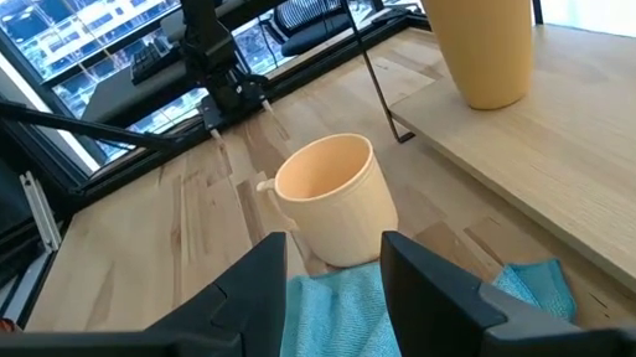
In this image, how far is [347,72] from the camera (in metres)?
0.724

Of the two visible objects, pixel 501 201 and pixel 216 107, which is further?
pixel 216 107

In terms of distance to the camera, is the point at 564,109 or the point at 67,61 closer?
the point at 564,109

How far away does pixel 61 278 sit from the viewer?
56.1 cm

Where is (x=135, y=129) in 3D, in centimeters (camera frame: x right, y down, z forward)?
(-48.1, -12.9, 104.1)

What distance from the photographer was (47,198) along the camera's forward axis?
0.706 meters

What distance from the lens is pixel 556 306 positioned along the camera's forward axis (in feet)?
0.806

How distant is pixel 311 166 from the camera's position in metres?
0.365

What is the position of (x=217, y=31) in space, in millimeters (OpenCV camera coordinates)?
(-168, -245, 664)

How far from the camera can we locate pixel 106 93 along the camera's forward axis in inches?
47.33

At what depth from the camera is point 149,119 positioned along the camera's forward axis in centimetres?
104.8

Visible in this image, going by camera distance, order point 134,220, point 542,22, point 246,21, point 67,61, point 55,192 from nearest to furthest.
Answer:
point 542,22 < point 134,220 < point 55,192 < point 246,21 < point 67,61

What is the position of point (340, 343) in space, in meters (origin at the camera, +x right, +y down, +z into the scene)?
(0.016, 0.118, 0.286)

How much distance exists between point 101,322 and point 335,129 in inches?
14.96

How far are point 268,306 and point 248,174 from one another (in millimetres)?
510

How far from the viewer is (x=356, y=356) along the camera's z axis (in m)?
0.275

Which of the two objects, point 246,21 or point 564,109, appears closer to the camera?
point 564,109

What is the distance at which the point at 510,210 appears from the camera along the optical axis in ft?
1.119

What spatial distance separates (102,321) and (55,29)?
3.534 m

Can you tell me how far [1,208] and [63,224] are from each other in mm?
2532

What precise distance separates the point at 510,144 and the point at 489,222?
66mm

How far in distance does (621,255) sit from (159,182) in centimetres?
63.7

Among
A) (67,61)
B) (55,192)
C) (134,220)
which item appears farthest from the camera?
(67,61)
